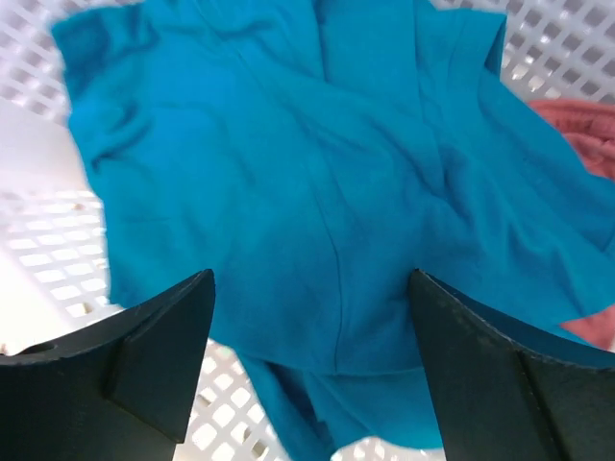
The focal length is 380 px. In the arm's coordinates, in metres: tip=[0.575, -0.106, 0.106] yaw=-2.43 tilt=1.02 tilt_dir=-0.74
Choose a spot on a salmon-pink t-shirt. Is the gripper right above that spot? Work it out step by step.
Salmon-pink t-shirt: pixel (586, 135)
Where the gripper would land: (320, 282)
Gap right in the picture ≈ 0.126 m
Gap up in the picture ≈ 0.071 m
Picture right, in the arm's axes = (cos(yaw), sin(yaw)) = (cos(-2.43), sin(-2.43)) = (-0.757, -0.653)
Picture up, in the arm's axes = (-sin(yaw), cos(yaw)) = (0.653, -0.757)
Move = gap right · picture right + gap up · picture up = 0.126 · (-0.757, -0.653) + 0.071 · (0.653, -0.757) = (-0.049, -0.136) m
New position = tip + move = (0.575, -0.106) + (-0.049, -0.136) = (0.526, -0.242) m
Length of the move = √((-0.049)² + (-0.136)²) = 0.145 m
Lined up (within 0.02 m)? 0.145 ≥ 0.02, so no
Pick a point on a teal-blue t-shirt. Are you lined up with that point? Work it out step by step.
Teal-blue t-shirt: pixel (317, 182)
Where the gripper would land: (320, 282)
Gap right in the picture ≈ -0.002 m
Gap up in the picture ≈ 0.045 m
Picture right, in the arm's axes = (cos(yaw), sin(yaw)) = (cos(-2.43), sin(-2.43)) = (-0.757, -0.653)
Picture up, in the arm's axes = (-sin(yaw), cos(yaw)) = (0.653, -0.757)
Move = gap right · picture right + gap up · picture up = -0.002 · (-0.757, -0.653) + 0.045 · (0.653, -0.757) = (0.031, -0.033) m
New position = tip + move = (0.575, -0.106) + (0.031, -0.033) = (0.606, -0.139) m
Length of the move = √(0.031² + (-0.033)²) = 0.045 m
Lined up (within 0.02 m)? 0.045 ≥ 0.02, so no
